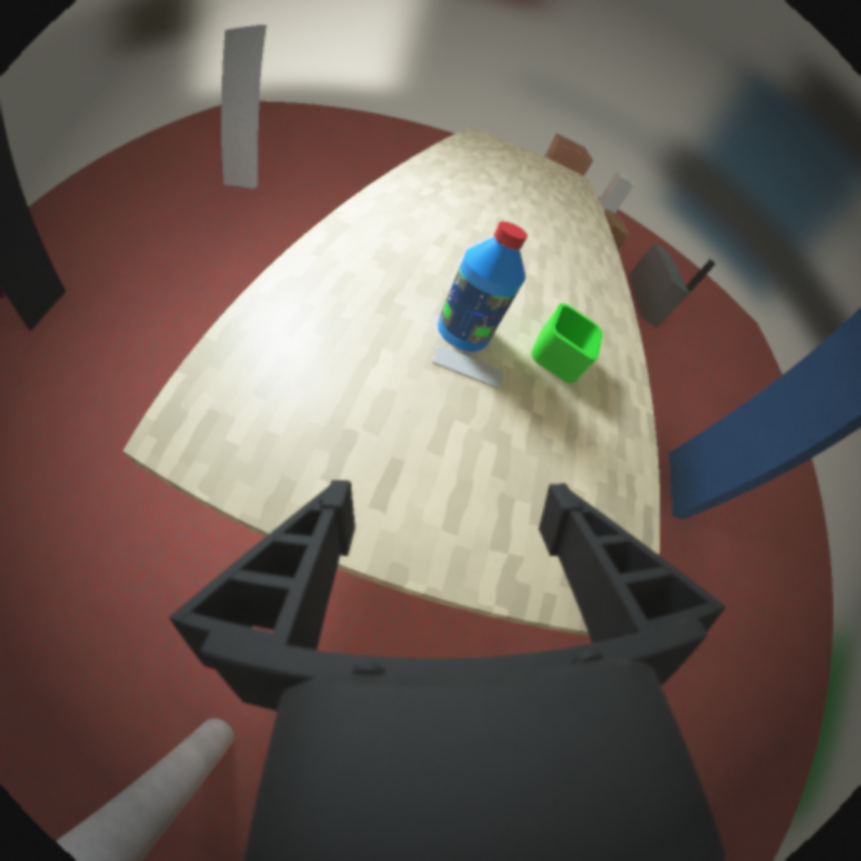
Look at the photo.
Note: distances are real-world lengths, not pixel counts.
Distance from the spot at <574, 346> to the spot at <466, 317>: 12.9 cm
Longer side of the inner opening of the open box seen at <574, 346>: 6.8 cm
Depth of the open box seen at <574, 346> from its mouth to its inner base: 4.6 cm
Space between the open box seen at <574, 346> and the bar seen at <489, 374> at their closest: 5.6 cm
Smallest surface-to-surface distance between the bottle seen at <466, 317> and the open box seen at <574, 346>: 5.6 cm
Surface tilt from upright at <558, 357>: 0°
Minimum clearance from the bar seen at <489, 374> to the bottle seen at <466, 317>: 0.8 cm
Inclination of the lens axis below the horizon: 59°
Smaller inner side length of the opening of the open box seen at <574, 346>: 5.9 cm
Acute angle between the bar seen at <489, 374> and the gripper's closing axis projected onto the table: 15°
